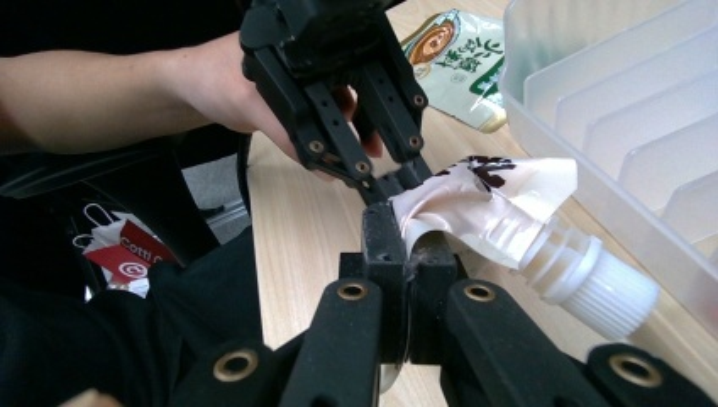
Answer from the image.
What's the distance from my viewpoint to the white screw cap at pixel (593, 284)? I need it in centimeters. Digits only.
9.4
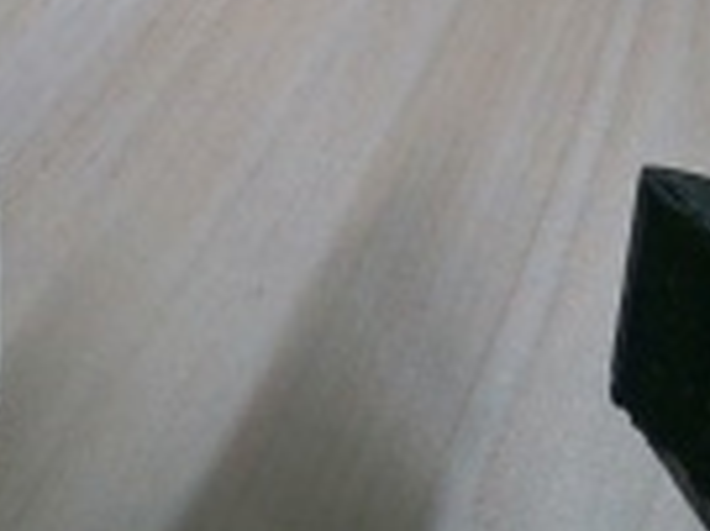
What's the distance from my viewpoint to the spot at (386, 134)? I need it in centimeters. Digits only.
14.2
